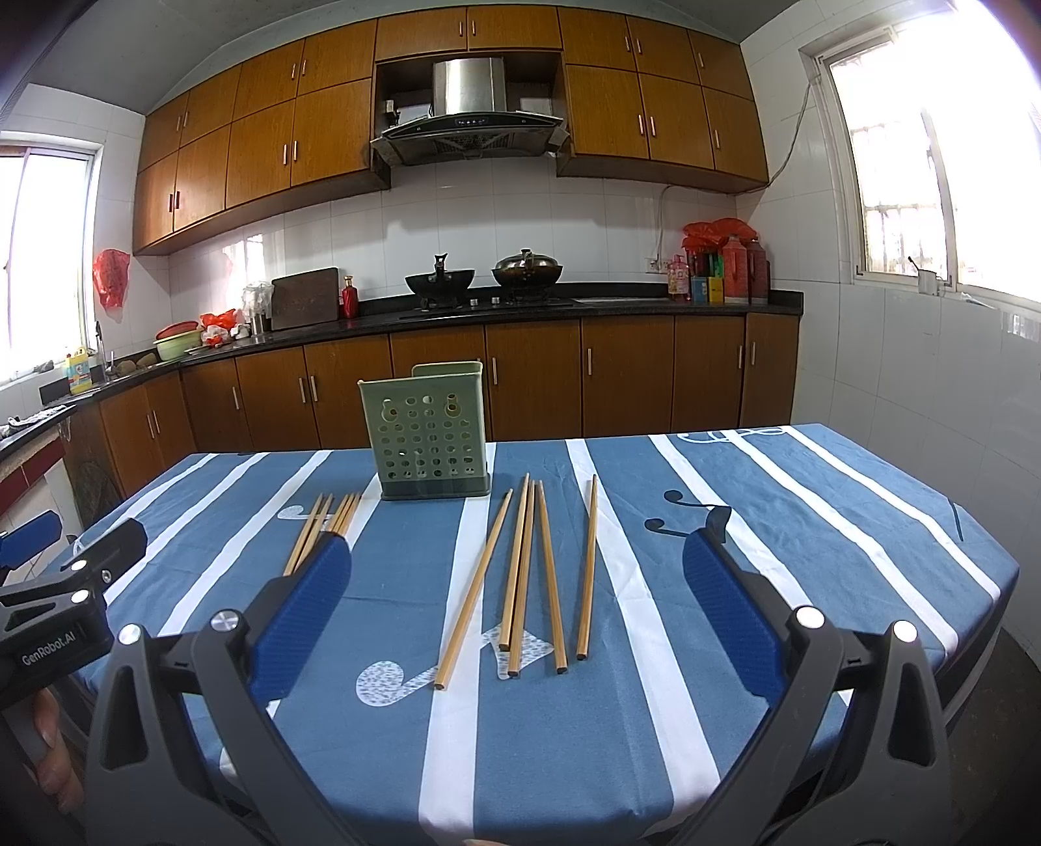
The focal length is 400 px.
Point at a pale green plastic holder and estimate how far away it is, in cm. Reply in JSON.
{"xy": [424, 421], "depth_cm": 41.6}
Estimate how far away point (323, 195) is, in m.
1.622
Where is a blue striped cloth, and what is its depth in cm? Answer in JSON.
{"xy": [602, 753], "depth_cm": 15.9}
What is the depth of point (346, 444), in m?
1.601
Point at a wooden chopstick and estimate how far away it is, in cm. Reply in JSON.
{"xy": [446, 665], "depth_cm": 22.4}
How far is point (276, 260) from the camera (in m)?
1.816
